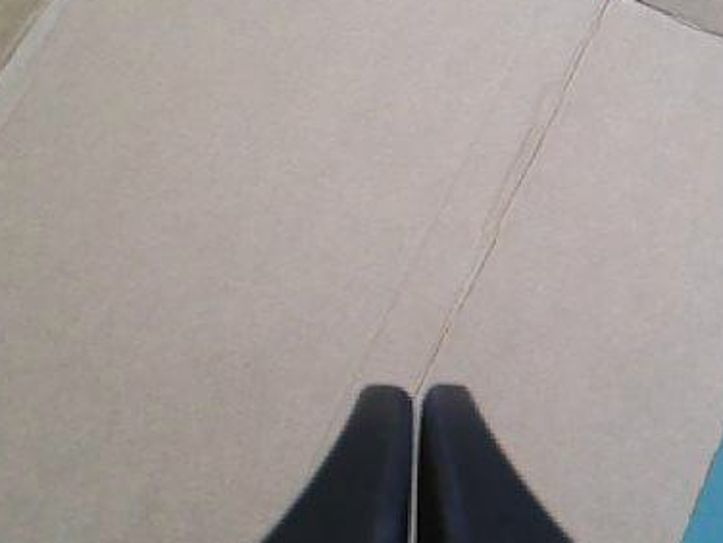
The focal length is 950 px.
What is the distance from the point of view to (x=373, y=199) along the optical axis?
1.106 feet

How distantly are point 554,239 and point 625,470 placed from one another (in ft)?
0.27

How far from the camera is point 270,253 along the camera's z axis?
0.33 m

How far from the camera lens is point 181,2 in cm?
35.5

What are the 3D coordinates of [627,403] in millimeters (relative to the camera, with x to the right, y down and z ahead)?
(90, 44, 321)

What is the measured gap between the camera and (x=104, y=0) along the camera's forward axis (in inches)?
14.01

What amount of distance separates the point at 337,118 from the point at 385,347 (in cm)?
8.5

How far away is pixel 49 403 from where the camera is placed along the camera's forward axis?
32.3cm

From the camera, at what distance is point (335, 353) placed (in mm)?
325

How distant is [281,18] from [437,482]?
0.28 metres

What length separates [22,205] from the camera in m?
0.34

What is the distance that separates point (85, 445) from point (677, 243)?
0.21 meters

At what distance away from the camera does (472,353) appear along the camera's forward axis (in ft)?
1.07

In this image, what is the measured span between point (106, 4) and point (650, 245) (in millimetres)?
219

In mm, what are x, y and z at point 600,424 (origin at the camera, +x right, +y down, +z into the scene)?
(80, 51, 320)

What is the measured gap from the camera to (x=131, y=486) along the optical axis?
31.7 centimetres

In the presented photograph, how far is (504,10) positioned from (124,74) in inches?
5.66

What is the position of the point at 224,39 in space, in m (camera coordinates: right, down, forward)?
(-0.051, -0.086, 0.351)
